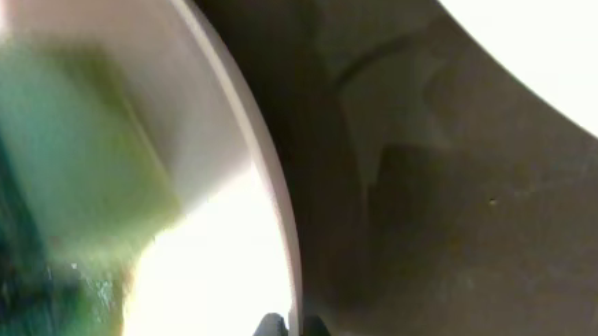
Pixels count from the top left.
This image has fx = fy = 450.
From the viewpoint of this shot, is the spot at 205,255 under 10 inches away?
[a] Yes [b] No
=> a
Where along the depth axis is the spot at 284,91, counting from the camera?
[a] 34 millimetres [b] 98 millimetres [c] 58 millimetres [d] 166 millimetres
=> b
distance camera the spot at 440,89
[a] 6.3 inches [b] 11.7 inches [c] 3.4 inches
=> c
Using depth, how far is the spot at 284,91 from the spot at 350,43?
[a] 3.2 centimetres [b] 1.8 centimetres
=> b
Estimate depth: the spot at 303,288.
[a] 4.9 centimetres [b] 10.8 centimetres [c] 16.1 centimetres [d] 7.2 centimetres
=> b
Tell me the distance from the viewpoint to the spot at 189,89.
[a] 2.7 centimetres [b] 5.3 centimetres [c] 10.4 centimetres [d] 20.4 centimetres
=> c
